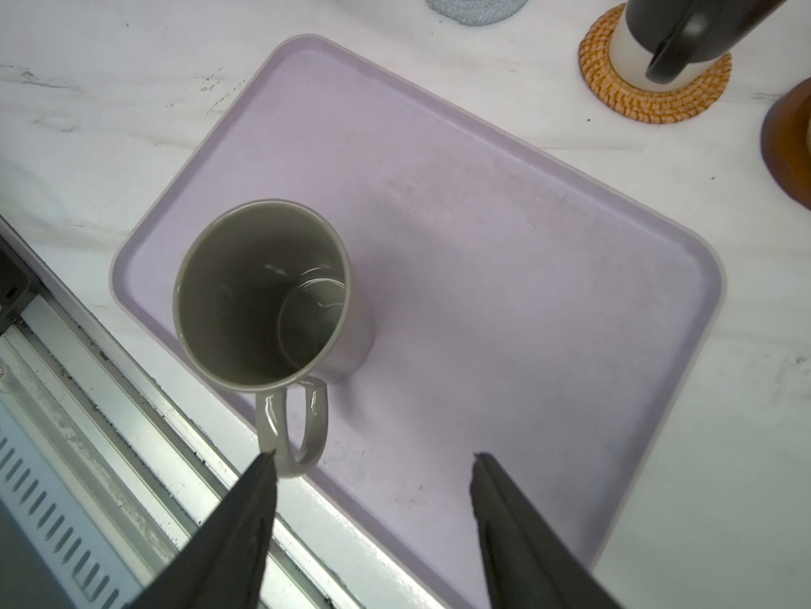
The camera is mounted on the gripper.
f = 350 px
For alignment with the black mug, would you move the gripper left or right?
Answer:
Right.
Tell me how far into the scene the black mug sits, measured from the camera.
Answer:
Roughly 0.193 m.
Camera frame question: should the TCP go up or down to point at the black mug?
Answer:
Up.
